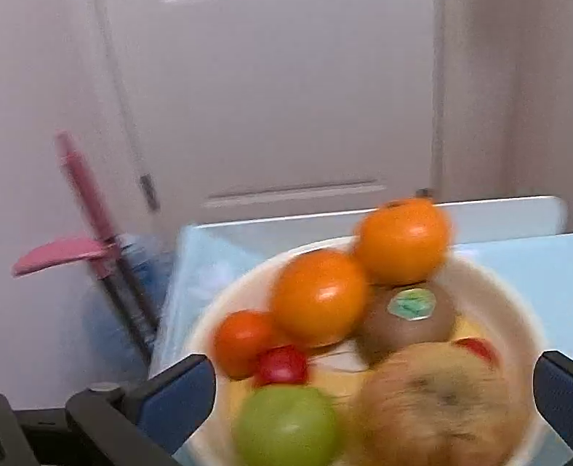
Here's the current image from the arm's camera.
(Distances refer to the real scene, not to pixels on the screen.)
[INFO] d(the point at (x=118, y=60), the point at (x=396, y=164)): 74.3 centimetres
[INFO] farther from lens, the point at (x=118, y=60) or the point at (x=406, y=353): the point at (x=118, y=60)
[INFO] farther from camera (the point at (x=259, y=286) vs the point at (x=345, y=456)): the point at (x=259, y=286)
